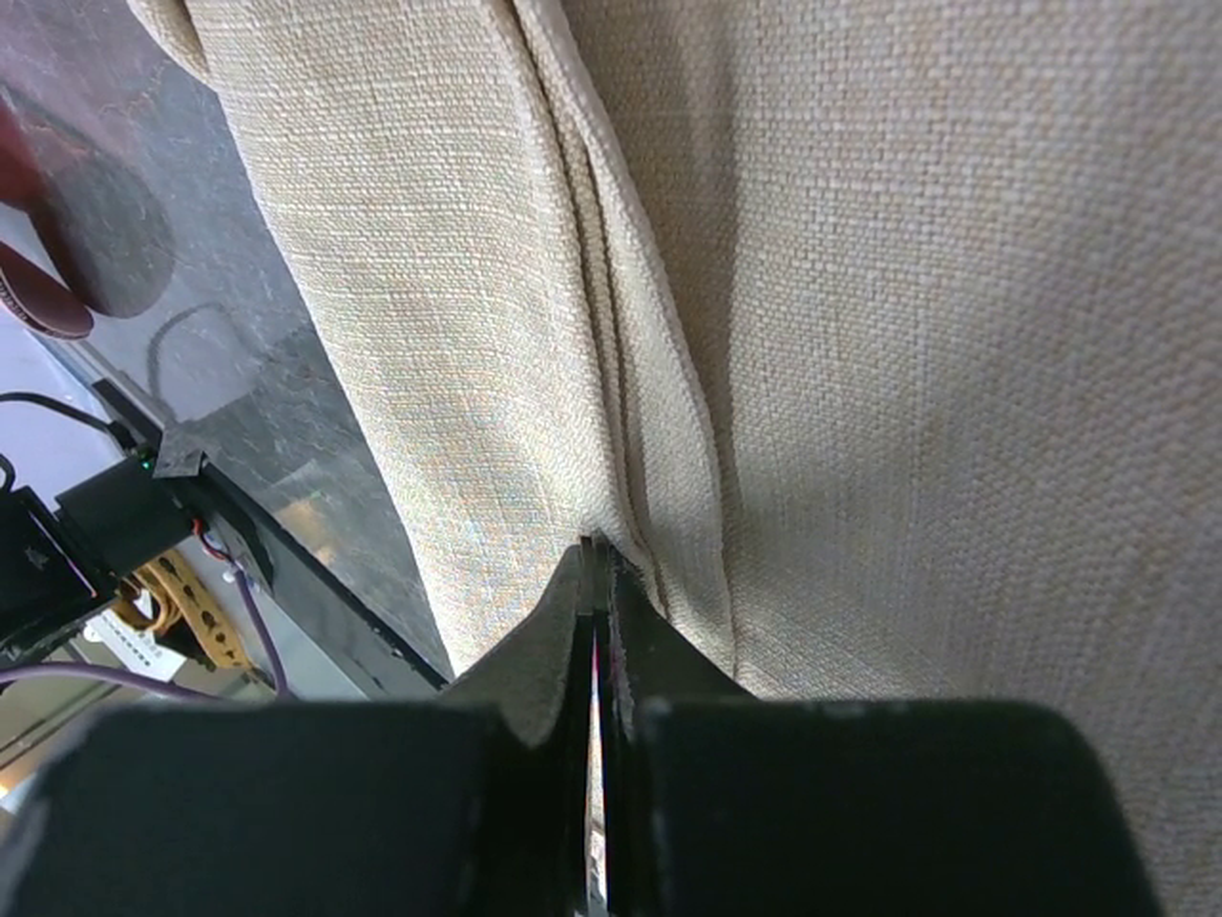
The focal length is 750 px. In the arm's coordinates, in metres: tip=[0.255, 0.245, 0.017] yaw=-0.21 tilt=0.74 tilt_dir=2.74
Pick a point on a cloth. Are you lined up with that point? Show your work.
Cloth: at (816, 304)
Spot straight below the gripper: (606, 557)
Error right in the image: about 0.034 m
Error up in the image: about 0.073 m
Image right, in the arm's axes = (cos(yaw), sin(yaw)) = (cos(-0.21), sin(-0.21)) = (0.978, -0.208)
Image up, in the arm's axes = (-sin(yaw), cos(yaw)) = (0.208, 0.978)
Move = error right * image right + error up * image up = 0.034 * (0.978, -0.208) + 0.073 * (0.208, 0.978) = (0.048, 0.064) m
New position = tip + move = (0.255, 0.245) + (0.048, 0.064) = (0.303, 0.309) m
Length of the move = sqrt(0.048^2 + 0.064^2) = 0.080 m
Lined up (within 0.02 m)? 0.080 >= 0.02, so no
